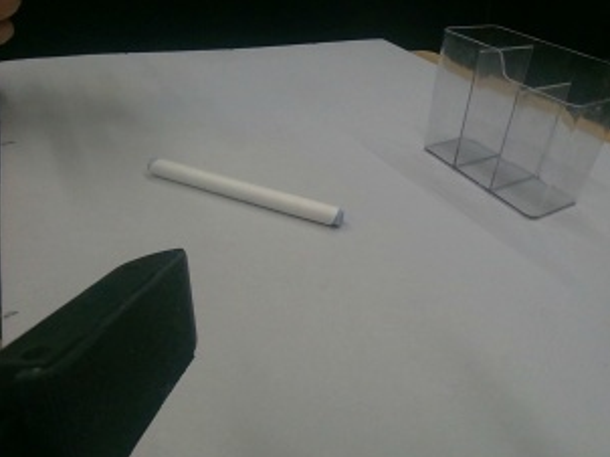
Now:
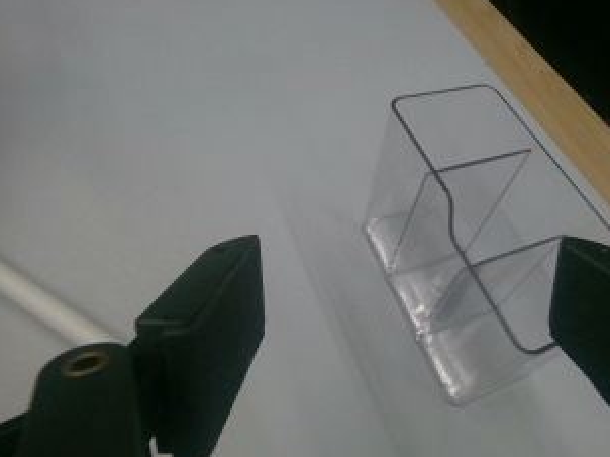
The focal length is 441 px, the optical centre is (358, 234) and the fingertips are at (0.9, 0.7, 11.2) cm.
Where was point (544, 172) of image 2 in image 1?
[547, 54]
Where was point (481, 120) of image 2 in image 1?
[499, 37]
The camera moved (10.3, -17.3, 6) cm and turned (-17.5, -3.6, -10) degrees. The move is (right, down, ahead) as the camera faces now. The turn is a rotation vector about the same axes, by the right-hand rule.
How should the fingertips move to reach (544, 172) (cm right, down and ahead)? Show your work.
In image 1: (547, 54)
Lens distortion: small
Without the rotation = (547, 54) rotated by (17.5, 3.6, 10) degrees = (670, -91)
Disparity in y = -91 - 172 = -263 px
Pixels from centre = -91 - 234 = -325 px
Depth = (focal length * move down - pixels from centre * move ahead) / disparity = (441 * (-17.3) - (-325) * 6) / (-263) = (-7629.3 - (-1950)) / (-263) = -5679.3 / (-263) = 21.6 cm
Right of the camera = (x - centre x) * depth / focal length = (544 - 358) * 21.6 / 441 = 9.1 cm
Down from the camera = (y - centre y) * depth / focal length = (172 - 234) * 21.6 / 441 = -3.0 cm
From the fingertips = (right, down, depth) - fingertips = (9.1, -3.0, 21.6) - (0.9, 0.7, 11.2) = (8.2, -3.7, 10.4) cm
Between the fingers? no
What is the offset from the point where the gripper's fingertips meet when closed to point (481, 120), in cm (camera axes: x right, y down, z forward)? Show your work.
In image 1: (499, 37)
Lens distortion: small
Without the rotation = (499, 37) rotated by (17.5, 3.6, 10) degrees = (618, -125)
Disparity in y = -125 - 120 = -245 px
Pixels from centre = -125 - 234 = -359 px
Depth = (focal length * move down - pixels from centre * move ahead) / disparity = (441 * (-17.3) - (-359) * 6) / (-245) = (-7629.3 - (-2154)) / (-245) = -5475.3 / (-245) = 22.3 cm
Right of the camera = (x - centre x) * depth / focal length = (481 - 358) * 22.3 / 441 = 6.2 cm
Down from the camera = (y - centre y) * depth / focal length = (120 - 234) * 22.3 / 441 = -5.8 cm
From the fingertips = (right, down, depth) - fingertips = (6.2, -5.8, 22.3) - (0.9, 0.7, 11.2) = (5.3, -6.5, 11.1) cm
Between the fingers? no
